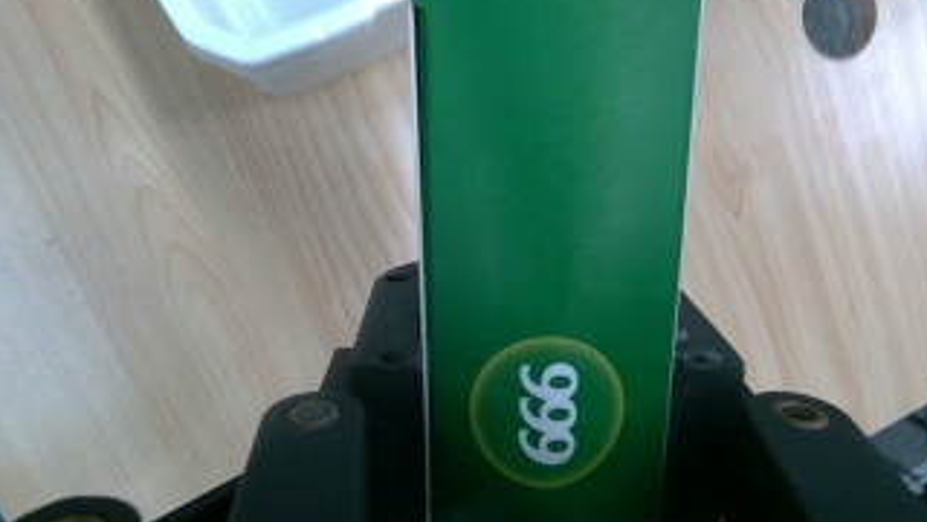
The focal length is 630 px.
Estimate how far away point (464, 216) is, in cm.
6.5
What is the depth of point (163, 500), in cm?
31.3
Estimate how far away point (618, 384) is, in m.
0.07
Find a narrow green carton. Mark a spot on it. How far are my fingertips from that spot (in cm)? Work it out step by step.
Where the fingertips would meet: at (518, 317), depth ≈ 11.2 cm
Narrow green carton: at (557, 18), depth ≈ 6.1 cm
Forward = object depth - fingertip depth = 6.1 - 11.2 = -5.1 cm
Right of the fingertips ≈ 0.0 cm
Down from the fingertips ≈ -3.2 cm
Total distance = sqrt(forward^2 + right^2 + down^2) = sqrt((-5.1)^2 + 0.0^2 + (-3.2)^2) = 6.0 cm
